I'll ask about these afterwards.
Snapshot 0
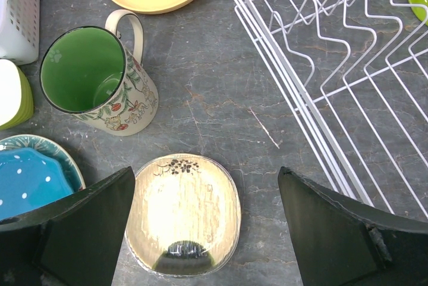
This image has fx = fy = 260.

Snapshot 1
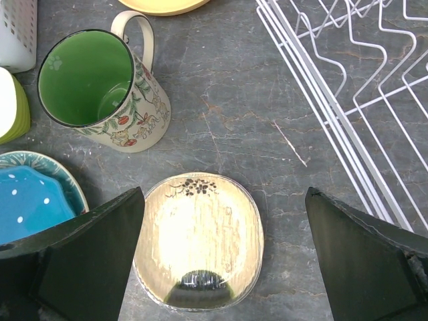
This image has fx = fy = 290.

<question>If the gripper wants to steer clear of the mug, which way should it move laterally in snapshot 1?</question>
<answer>right</answer>
